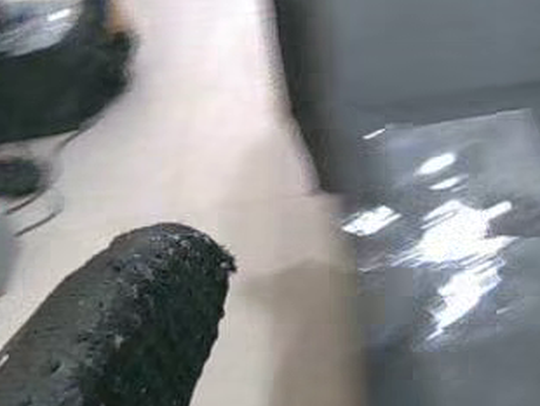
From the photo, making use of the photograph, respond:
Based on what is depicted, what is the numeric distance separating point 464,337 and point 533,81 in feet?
0.479

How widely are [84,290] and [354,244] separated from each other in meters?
0.157

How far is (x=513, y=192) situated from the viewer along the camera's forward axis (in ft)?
0.762

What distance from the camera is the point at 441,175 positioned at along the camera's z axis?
9.81 inches

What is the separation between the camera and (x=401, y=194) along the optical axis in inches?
9.69

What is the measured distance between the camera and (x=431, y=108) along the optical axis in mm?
286

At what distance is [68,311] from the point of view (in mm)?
77

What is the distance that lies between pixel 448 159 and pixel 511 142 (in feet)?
0.083

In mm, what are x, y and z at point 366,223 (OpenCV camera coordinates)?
(32, 7, 237)

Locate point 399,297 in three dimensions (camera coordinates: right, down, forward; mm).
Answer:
(38, 27, 206)

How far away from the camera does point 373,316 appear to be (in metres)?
0.203

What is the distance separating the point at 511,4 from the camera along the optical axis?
35.5cm

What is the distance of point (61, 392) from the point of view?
2.64 inches

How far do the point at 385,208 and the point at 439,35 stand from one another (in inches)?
5.29

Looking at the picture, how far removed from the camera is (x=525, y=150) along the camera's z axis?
0.251 m

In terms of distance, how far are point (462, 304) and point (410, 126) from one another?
0.332ft

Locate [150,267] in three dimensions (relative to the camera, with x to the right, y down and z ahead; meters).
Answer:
(-0.013, 0.007, 0.087)
